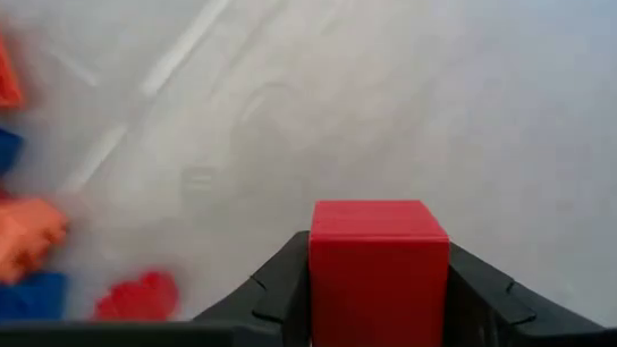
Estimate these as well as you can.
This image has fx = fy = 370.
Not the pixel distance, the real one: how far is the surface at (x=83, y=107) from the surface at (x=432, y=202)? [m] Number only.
0.193
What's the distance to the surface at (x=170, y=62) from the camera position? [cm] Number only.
18.9
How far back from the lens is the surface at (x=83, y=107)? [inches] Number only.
7.3
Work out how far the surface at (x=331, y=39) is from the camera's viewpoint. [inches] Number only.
7.8
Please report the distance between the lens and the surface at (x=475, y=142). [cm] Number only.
21.5
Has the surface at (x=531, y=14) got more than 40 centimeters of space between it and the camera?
no
